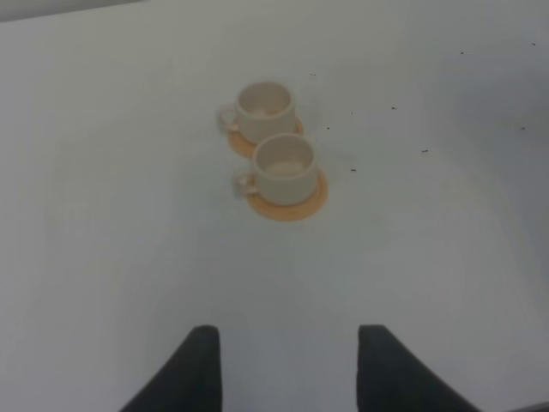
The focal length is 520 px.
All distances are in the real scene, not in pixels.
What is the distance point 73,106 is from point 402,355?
42.4 cm

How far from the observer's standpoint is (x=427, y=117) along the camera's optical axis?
42.2cm

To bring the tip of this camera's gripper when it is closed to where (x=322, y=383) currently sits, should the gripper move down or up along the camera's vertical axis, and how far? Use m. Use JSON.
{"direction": "down", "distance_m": 0.067}

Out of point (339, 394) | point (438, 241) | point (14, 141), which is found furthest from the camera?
point (14, 141)

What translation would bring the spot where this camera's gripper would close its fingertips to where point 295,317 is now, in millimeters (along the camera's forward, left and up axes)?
(193, -7, -36)

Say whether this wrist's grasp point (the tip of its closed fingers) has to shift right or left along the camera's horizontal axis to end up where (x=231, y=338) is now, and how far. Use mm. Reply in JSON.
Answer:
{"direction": "left", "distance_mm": 32}

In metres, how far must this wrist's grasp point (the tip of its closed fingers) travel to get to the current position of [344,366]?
0.185

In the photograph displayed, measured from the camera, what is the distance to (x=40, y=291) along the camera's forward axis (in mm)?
340

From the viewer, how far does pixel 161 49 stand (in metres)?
0.503

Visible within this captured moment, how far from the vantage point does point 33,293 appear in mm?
339

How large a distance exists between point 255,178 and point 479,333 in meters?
0.172

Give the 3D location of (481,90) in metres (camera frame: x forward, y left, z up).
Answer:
(0.439, -0.169, 0.099)

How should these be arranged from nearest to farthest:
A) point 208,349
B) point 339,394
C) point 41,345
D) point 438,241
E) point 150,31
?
1. point 208,349
2. point 339,394
3. point 41,345
4. point 438,241
5. point 150,31

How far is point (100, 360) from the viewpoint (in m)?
0.307

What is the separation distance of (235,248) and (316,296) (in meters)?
0.065

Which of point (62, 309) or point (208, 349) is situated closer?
point (208, 349)

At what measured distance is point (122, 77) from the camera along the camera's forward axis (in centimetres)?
47.9

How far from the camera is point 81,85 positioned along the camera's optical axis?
0.475 metres

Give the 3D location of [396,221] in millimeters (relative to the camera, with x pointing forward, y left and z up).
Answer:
(358, -81, -9)

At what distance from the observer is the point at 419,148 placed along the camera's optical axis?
40.1 centimetres

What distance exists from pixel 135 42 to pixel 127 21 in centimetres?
4.1

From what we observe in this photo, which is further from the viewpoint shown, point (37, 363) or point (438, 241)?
point (438, 241)

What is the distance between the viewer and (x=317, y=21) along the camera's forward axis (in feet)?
1.699

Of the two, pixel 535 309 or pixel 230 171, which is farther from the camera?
pixel 230 171

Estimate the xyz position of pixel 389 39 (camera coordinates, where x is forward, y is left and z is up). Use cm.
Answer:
(49.1, -10.3, 15.9)

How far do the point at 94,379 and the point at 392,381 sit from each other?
0.252 meters

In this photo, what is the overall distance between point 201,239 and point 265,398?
0.119 meters
